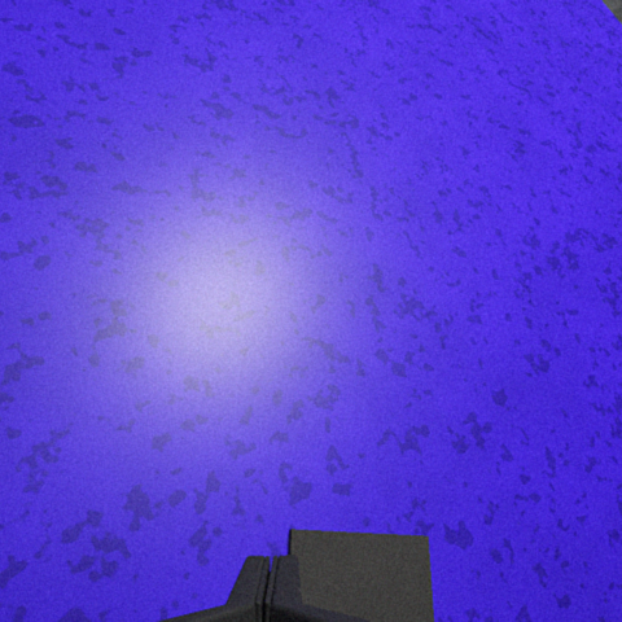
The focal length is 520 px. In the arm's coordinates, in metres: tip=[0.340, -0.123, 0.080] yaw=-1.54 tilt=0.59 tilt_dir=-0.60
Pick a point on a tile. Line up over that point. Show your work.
Tile: at (366, 574)
Spot straight below the gripper: (211, 580)
Offset right in the picture: about 0.071 m
Offset up in the picture: about 0.001 m
Picture right, in the arm's axes = (cos(yaw), sin(yaw)) = (cos(-1.54), sin(-1.54)) = (0.031, -1.000)
Picture up, in the arm's axes = (-sin(yaw), cos(yaw)) = (1.000, 0.031)
Move = offset right * picture right + offset up * picture up = 0.071 * (0.031, -1.000) + 0.001 * (1.000, 0.031) = (0.003, -0.071) m
Goal = tip + move = (0.340, -0.123) + (0.003, -0.071) = (0.343, -0.194) m
Distance to move = sqrt(0.003^2 + (-0.071)^2) = 0.071 m
Lined up before the move (within 0.02 m)? 0.071 >= 0.02, so no
